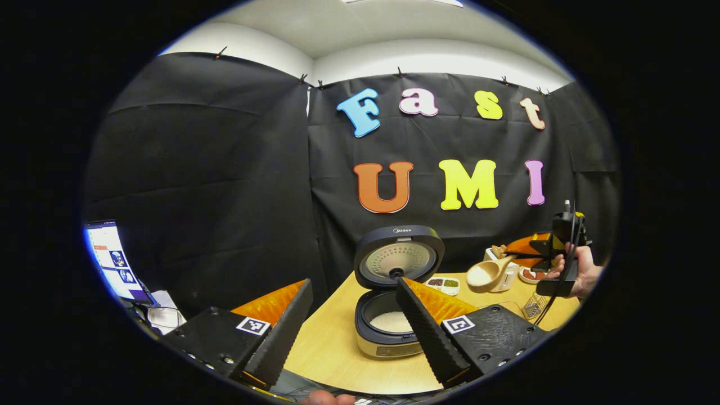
Query: Depth-wise, which is further back, point 304,178 or point 289,266? Answer in a sentence.
Result: As for point 304,178 and point 289,266, the farther away is point 304,178.
Query: How far is point 304,178 from point 322,252 in mm? Answer in a sentence.
Result: The 3D distance between point 304,178 and point 322,252 comes to 499 millimeters.
Query: Estimate the distance from the camera to point 212,224. [mm] Answer in a sentence.
Result: Looking through the camera, point 212,224 is about 509 millimeters away.
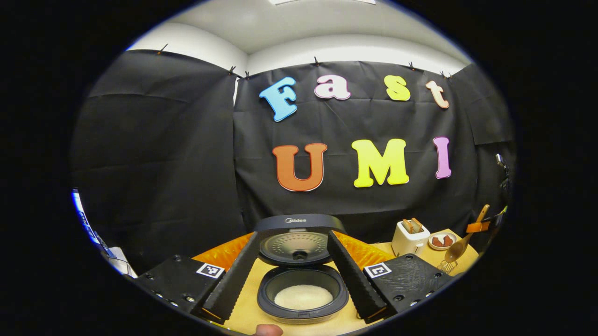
Query: Depth-wise, which is further back, point 181,183 or point 207,158? Answer in a sentence.
Result: As for point 181,183 and point 207,158, the farther away is point 207,158.
Query: How far is point 330,226 from point 391,90 in mm? Answer in a sentence.
Result: The 3D distance between point 330,226 and point 391,90 comes to 1012 millimeters.
Query: Estimate the distance from the camera to point 205,115. [mm] Answer in a sentence.
Result: Looking through the camera, point 205,115 is about 679 millimeters away.
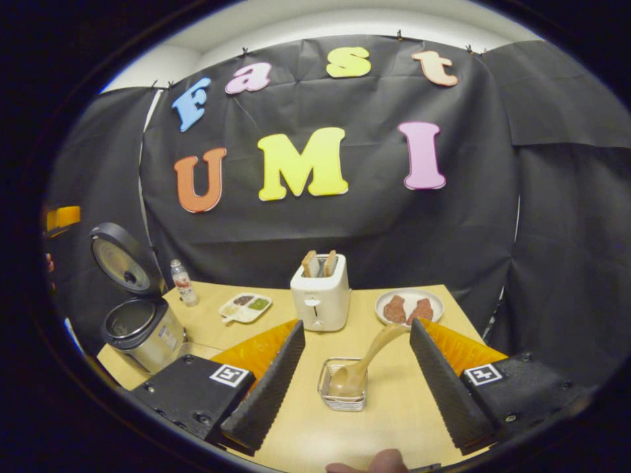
Query: Depth-wise, which is further back, point 268,231 or point 223,316? Answer in a sentence.
Result: As for point 268,231 and point 223,316, the farther away is point 268,231.
Query: How far is point 465,162 from point 256,194 in mm? Answer in a sentence.
Result: The 3D distance between point 465,162 and point 256,194 comes to 868 millimeters.
Query: Estimate the distance from the camera to point 213,149. [mm] Answer in a sentence.
Result: Looking through the camera, point 213,149 is about 804 millimeters away.
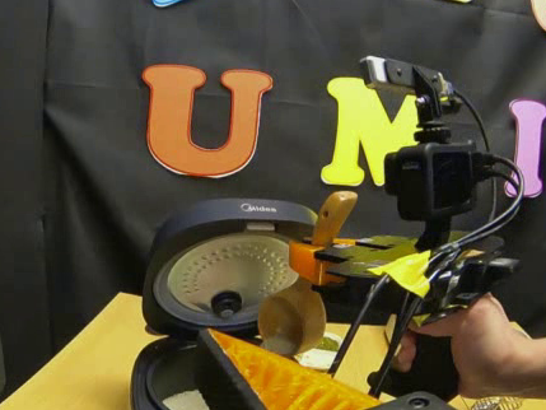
Query: How far is point 119,147 from point 135,223 in mm? Answer in a sentence.
Result: The 3D distance between point 119,147 and point 135,223 comes to 217 millimeters.
Query: Estimate the distance from the camera to point 23,66. [mm] Answer in a sentence.
Result: Looking through the camera, point 23,66 is about 747 millimeters away.
